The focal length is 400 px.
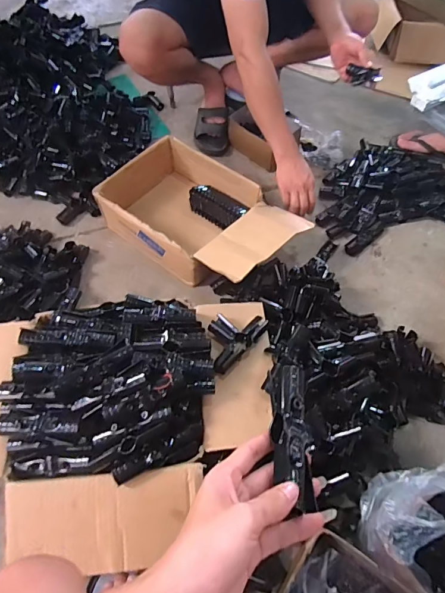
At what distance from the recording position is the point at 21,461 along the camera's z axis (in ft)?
2.184

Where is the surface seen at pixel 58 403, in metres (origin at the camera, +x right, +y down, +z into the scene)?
(-0.255, 0.162, 0.642)

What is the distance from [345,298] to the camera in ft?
3.169

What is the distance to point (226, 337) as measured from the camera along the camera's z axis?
74.1cm

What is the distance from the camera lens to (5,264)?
0.920 m

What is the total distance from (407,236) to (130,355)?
0.786 metres

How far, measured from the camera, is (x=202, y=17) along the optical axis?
104.0 cm

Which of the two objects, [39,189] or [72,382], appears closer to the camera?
[72,382]

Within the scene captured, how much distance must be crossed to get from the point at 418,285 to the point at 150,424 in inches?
28.69

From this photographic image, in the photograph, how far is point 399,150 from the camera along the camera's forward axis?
112.5 cm

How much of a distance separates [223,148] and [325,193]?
0.348 metres

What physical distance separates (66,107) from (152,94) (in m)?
0.339

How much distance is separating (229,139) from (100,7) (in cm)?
113.6

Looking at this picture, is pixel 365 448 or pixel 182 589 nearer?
pixel 182 589

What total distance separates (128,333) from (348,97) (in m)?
1.143

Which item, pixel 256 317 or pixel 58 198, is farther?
pixel 58 198

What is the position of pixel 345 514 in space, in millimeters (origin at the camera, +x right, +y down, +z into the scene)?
(205, 359, 714)

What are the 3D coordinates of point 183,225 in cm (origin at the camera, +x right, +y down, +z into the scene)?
(-10.4, -19.0, 105.1)

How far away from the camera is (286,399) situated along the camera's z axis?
1.366ft

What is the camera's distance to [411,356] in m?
0.821

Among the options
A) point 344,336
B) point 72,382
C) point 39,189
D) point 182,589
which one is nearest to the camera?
point 182,589

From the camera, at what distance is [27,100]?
1252 millimetres

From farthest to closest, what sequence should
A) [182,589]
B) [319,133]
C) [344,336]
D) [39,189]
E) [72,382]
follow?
[319,133]
[39,189]
[344,336]
[72,382]
[182,589]
